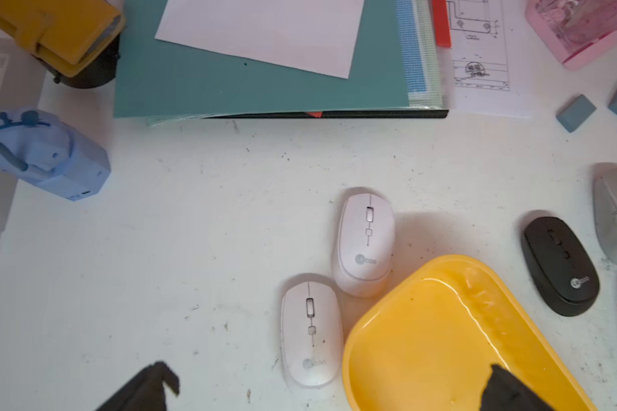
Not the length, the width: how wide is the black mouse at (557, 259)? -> Around 6.0 cm.
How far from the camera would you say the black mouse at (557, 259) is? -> Around 35.3 cm.
